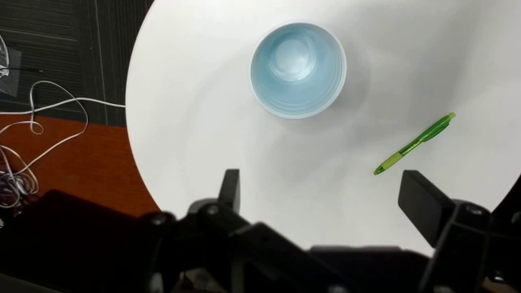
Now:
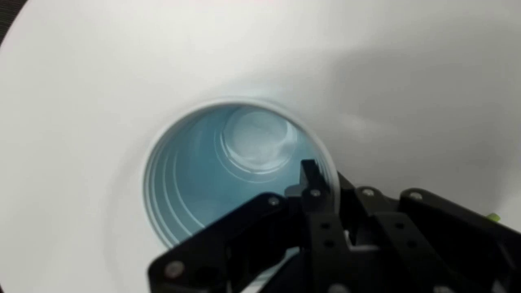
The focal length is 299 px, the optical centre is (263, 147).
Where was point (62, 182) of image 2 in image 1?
[177, 108]
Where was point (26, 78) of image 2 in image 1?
[157, 43]
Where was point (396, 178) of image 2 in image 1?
[386, 92]
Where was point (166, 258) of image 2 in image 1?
on the gripper
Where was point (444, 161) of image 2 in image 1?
[418, 79]
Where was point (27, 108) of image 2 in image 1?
[157, 62]
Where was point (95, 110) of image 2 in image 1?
[197, 60]
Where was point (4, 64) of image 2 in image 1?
[144, 35]
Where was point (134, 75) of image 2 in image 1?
[220, 36]
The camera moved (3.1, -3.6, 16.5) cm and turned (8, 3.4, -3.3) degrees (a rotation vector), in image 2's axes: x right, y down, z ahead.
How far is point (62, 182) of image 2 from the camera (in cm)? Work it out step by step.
Same point in image 1: (177, 108)
Lens distortion: small
Without the rotation = (177, 108) rotated by (-8, -3.4, 3.3) degrees = (160, 144)
Shift in x = 160 − 62 = 98 px
Pixels from centre = 160 − 263 = -103 px
Depth = (focal length × move right − pixels from centre × move ahead) / shift = (299 × 3.1 − (-103) × 16.5) / 98 = (926.9 − (-1699.5)) / 98 = 2626.4 / 98 = 26.8 cm
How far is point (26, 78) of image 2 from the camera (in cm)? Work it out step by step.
Same point in image 1: (157, 43)
Lens distortion: small
Without the rotation = (157, 43) rotated by (-8, -3.4, 3.3) degrees = (146, 80)
Shift in x = 146 − 26 = 120 px
Pixels from centre = 146 − 263 = -117 px
Depth = (focal length × move right − pixels from centre × move ahead) / shift = (299 × 3.1 − (-117) × 16.5) / 120 = (926.9 − (-1930.5)) / 120 = 2857.4 / 120 = 23.8 cm
